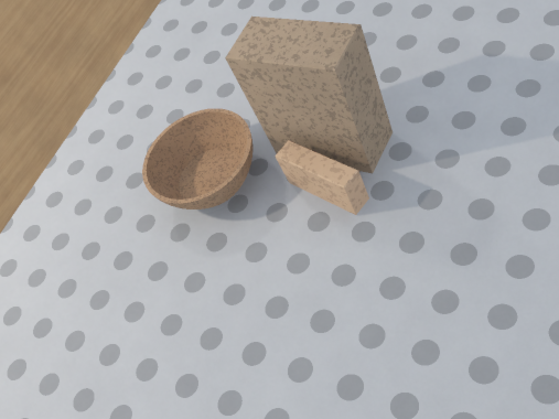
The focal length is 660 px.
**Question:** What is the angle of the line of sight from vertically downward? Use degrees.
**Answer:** roughly 41°

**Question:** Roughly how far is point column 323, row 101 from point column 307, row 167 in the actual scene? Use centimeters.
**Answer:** roughly 4.5 cm

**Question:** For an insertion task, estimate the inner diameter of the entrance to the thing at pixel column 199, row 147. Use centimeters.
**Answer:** roughly 7.7 cm

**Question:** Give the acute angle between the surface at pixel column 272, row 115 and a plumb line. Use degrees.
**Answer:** roughly 0°

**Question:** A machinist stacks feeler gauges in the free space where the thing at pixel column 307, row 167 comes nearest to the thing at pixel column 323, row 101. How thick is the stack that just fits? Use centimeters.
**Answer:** roughly 0.6 cm

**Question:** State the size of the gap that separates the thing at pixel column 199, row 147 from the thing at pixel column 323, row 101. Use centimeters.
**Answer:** roughly 0.9 cm

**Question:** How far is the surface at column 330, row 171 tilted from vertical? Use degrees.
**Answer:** roughly 90°

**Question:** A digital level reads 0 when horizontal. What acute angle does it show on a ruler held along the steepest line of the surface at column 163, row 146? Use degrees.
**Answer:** roughly 72°

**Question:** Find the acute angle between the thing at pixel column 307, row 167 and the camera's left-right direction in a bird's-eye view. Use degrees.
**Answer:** roughly 40°

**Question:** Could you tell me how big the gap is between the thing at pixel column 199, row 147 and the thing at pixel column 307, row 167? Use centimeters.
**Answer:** roughly 2.0 cm

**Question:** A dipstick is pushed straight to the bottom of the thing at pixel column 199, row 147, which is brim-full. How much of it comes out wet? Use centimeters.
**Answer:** roughly 2.6 cm

